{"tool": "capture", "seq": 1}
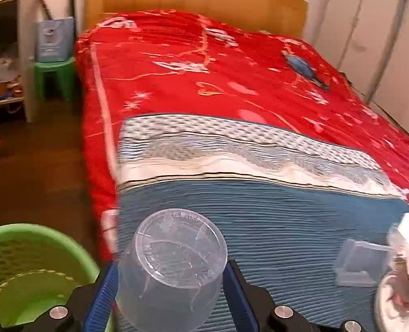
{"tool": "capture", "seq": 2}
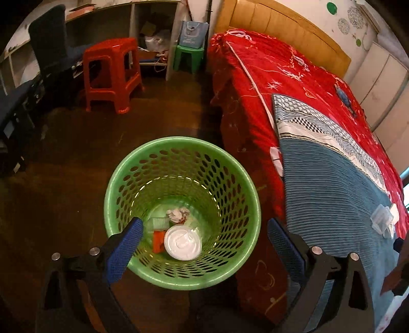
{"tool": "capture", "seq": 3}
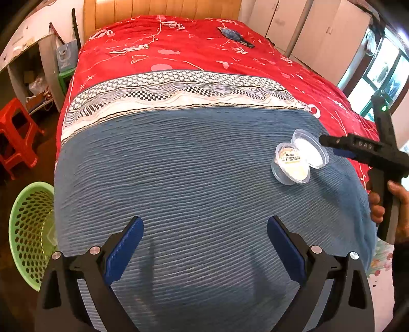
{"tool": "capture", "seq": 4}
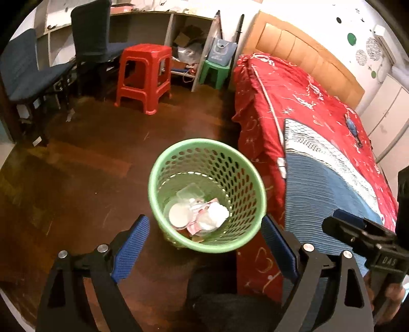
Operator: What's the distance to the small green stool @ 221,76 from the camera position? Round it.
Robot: 1.39 m
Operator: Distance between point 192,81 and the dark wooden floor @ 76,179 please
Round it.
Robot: 1.27 m
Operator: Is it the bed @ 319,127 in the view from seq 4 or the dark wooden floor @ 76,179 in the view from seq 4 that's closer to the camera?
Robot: the bed
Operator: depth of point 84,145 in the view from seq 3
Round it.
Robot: 0.19 m
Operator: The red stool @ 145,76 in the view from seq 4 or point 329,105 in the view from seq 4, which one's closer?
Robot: the red stool @ 145,76 in the view from seq 4
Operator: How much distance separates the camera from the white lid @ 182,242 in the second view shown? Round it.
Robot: 0.34 m
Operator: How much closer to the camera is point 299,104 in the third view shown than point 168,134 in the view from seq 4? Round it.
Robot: 0.55 m
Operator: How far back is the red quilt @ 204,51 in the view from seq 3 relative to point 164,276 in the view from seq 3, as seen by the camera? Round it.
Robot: 0.37 m
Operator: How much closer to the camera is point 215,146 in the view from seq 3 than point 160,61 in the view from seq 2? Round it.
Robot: 0.81 m
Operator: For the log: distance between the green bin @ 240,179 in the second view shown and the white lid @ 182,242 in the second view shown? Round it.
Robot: 0.19 m
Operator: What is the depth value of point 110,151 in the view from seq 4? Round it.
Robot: 0.77 m
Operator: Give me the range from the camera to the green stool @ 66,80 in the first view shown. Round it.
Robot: 1.34 m
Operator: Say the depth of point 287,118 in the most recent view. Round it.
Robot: 0.46 m
